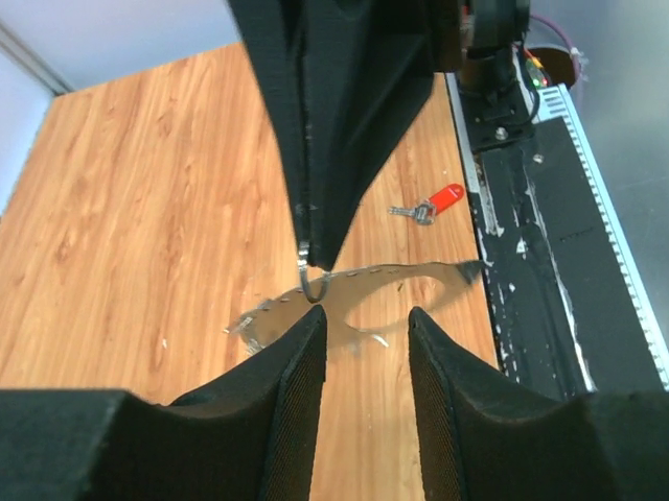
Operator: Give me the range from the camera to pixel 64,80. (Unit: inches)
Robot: Estimated at 35.8 inches.
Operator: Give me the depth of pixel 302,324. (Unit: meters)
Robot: About 0.124 meters.
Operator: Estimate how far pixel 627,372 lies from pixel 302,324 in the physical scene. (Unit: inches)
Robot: Estimated: 13.2 inches.
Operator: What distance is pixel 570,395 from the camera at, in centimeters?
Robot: Around 35.3 centimeters.
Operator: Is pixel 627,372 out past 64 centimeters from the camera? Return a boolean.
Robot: false
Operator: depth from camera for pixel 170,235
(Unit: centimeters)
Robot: Around 59.7 centimeters.
